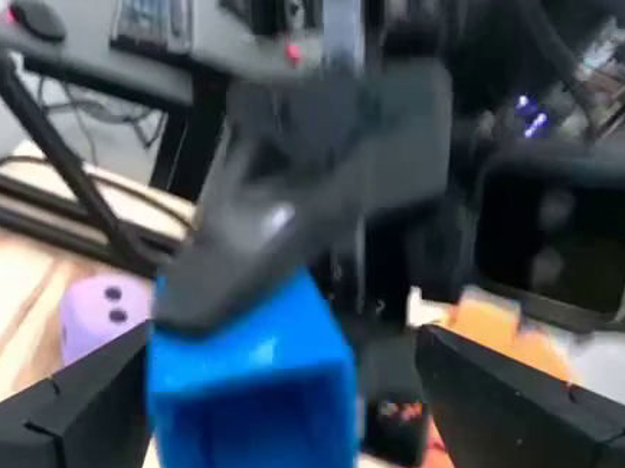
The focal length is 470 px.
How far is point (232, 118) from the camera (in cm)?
13.6
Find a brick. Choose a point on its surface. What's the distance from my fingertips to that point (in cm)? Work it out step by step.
Where the fingertips would meet: pixel (294, 341), depth ≈ 10.9 cm
Brick: pixel (249, 376), depth ≈ 7.5 cm
Ahead = object depth − fingertip depth = 7.5 − 10.9 = -3.4 cm
Right of the fingertips ≈ -1.0 cm
Down from the fingertips ≈ 0.0 cm
Distance = √(ahead² + right² + down²) = √((-3.4)² + (-1.0)² + 0.0²) = 3.5 cm
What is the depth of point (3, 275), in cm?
51.7
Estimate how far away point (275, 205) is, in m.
0.103
